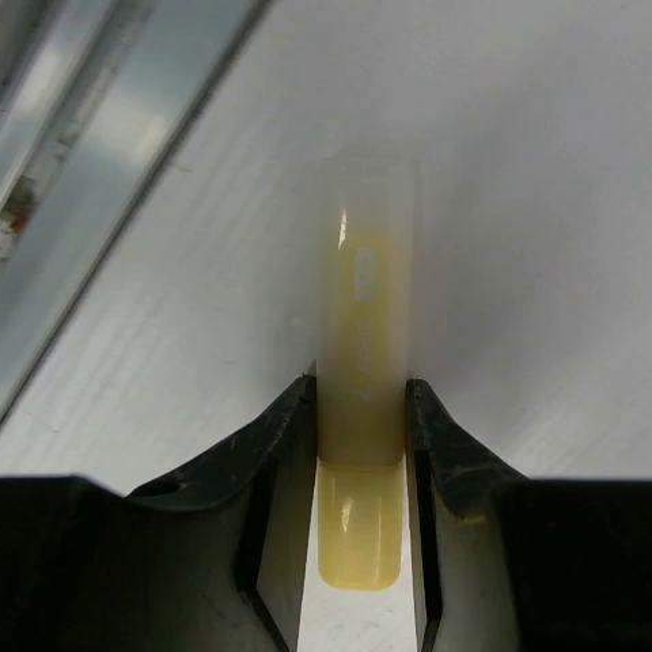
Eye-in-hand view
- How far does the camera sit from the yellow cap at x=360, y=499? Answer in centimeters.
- 14.3 centimeters
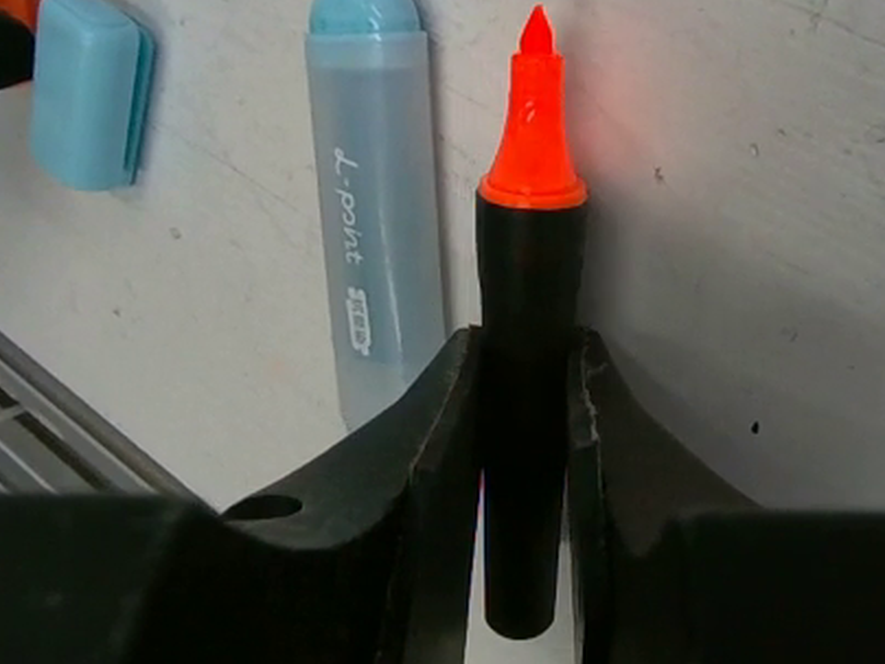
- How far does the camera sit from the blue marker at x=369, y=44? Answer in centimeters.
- 14.3 centimeters
